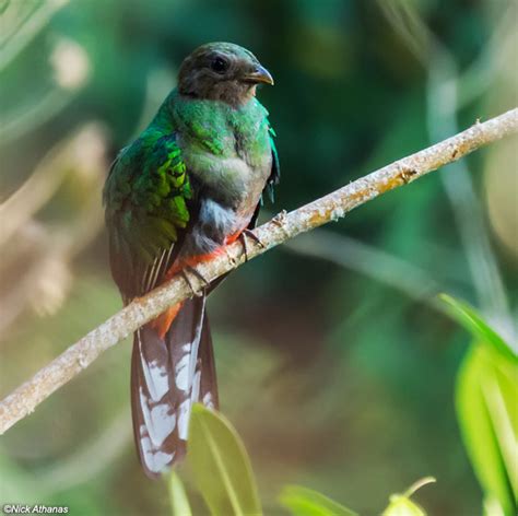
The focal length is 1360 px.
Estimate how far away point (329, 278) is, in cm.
126.0
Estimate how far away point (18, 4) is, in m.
1.119
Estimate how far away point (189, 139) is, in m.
1.024
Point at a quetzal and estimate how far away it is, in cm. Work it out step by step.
Pixel: (186, 230)
Edge pixels: (146, 472), (219, 43)
Size in the image = √((219 - 146)² + (472 - 43)²) = 435 px
True size ≈ 33.0 cm
Depth = focal length · true size / size in the image = 1360 · 33.0 / 435 = 103.2 cm
